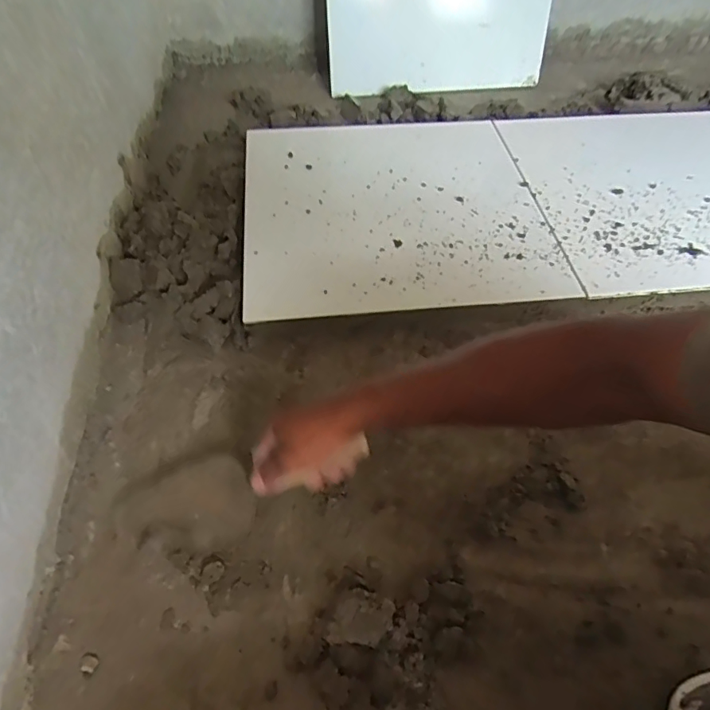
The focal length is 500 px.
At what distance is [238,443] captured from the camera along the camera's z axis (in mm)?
617

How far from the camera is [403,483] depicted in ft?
1.937

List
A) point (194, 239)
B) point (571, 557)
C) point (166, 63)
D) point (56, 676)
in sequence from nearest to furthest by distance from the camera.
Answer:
1. point (56, 676)
2. point (571, 557)
3. point (194, 239)
4. point (166, 63)

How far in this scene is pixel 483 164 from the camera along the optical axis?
2.960 ft

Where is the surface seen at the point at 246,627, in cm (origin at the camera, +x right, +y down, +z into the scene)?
(-10.9, 27.3, 49.6)

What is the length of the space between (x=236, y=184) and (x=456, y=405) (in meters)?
0.658

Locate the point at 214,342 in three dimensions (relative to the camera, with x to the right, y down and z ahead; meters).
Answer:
(-0.197, -0.017, 0.694)

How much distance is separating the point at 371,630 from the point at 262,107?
99.5 centimetres

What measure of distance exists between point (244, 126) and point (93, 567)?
84.8 cm

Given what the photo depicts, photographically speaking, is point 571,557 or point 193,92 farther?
point 193,92

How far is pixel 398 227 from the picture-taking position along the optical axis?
0.794 m

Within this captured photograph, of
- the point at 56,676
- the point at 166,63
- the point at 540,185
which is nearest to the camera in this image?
the point at 56,676

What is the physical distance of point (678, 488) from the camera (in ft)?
1.941

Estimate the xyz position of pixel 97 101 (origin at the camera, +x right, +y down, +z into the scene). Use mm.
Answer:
(-376, -370, 723)

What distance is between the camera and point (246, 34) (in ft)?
3.732

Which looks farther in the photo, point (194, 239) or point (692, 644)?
point (194, 239)

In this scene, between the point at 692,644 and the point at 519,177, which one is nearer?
the point at 692,644

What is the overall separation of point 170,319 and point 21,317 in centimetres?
22.2

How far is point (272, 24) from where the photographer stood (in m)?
1.119

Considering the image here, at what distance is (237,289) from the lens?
72.3cm

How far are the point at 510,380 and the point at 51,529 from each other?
48.6 centimetres

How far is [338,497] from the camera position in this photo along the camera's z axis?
0.574 metres

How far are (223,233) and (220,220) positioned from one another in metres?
0.030
